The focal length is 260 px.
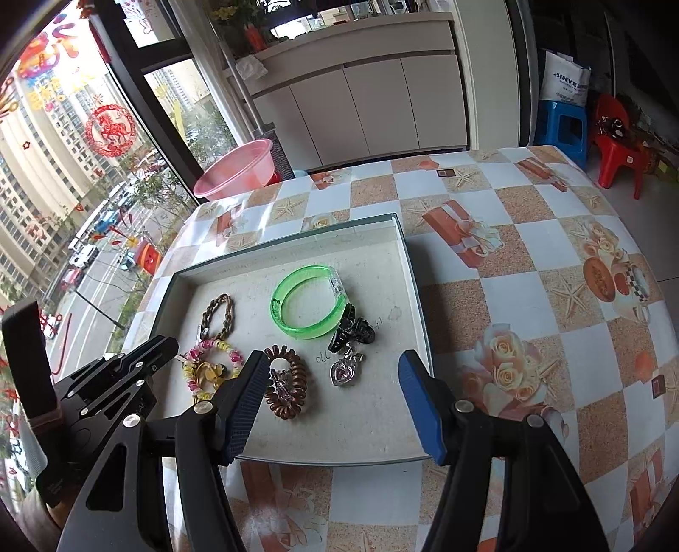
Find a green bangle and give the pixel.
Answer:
(307,302)

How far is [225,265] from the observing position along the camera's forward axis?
29.7cm

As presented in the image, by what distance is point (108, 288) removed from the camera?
66.3cm

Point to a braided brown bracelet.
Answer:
(223, 312)

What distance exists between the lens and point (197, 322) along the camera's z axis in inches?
11.20

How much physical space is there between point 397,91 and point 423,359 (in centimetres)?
135.2

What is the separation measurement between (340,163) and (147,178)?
41.53 inches

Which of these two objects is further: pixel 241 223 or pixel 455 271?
pixel 241 223

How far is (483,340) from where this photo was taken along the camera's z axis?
178 mm

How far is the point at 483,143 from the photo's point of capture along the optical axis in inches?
40.56

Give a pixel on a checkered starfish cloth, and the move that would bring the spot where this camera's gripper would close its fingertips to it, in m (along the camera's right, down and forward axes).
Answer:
(530, 263), offset (0.189, -0.062, 0.068)

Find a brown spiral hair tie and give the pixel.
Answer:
(288, 384)

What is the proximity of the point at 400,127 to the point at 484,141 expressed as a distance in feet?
1.51

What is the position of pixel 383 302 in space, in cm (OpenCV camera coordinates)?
(4.4, 1.1, 22.5)

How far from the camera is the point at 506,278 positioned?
19.9 cm

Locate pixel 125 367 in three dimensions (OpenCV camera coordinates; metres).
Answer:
(-0.171, 0.064, 0.158)

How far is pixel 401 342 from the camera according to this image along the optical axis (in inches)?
7.83

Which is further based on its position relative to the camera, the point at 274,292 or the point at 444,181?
the point at 444,181

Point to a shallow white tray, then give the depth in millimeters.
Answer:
(385, 283), 236 millimeters

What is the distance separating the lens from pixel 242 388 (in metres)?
0.09

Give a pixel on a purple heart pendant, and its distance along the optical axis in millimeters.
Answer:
[341, 372], 195 millimeters

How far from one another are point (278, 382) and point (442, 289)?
0.16 meters

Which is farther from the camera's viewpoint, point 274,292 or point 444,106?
point 444,106
